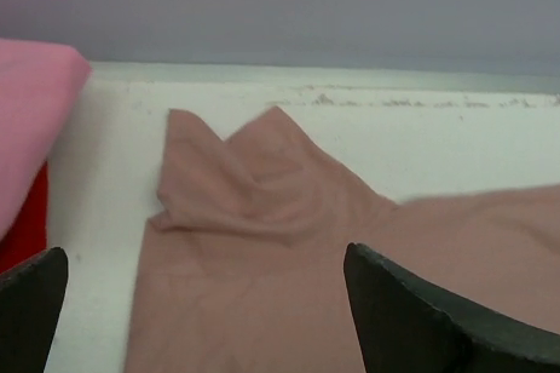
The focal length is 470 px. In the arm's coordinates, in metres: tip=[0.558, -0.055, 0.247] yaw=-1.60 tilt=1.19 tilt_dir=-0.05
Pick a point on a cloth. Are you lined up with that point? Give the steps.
Cloth: pixel (244, 371)
Going straight down, the gripper lands at: (204, 306)
Gap right in the picture ≈ 0.030 m
Gap up in the picture ≈ -0.046 m
Picture right, in the arm's axes = (cos(yaw), sin(yaw)) = (cos(-1.60), sin(-1.60)) = (-0.029, -1.000)
Picture up, in the arm's axes = (-sin(yaw), cos(yaw)) = (1.000, -0.029)
Move = gap right * picture right + gap up * picture up = 0.030 * (-0.029, -1.000) + (-0.046) * (1.000, -0.029) = (-0.047, -0.029) m
Goal = tip + move = (0.558, -0.055) + (-0.047, -0.029) = (0.511, -0.084) m
Distance to move = sqrt((-0.047)^2 + (-0.029)^2) = 0.055 m
Lined up (within 0.02 m)? 0.055 >= 0.02, so no
